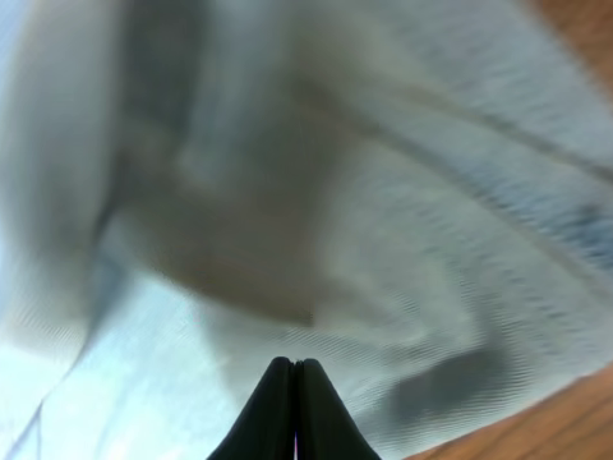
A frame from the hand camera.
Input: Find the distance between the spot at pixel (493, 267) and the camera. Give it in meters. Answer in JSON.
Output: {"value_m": 0.099}
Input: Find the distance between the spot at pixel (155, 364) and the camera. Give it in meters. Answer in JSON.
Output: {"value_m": 0.119}
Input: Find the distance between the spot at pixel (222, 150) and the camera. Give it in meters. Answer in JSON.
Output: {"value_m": 0.089}
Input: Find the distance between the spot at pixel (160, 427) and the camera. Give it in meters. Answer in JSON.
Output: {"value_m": 0.132}
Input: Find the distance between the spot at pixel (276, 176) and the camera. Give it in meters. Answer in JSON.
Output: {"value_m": 0.092}
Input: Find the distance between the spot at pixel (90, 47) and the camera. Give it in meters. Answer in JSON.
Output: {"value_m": 0.081}
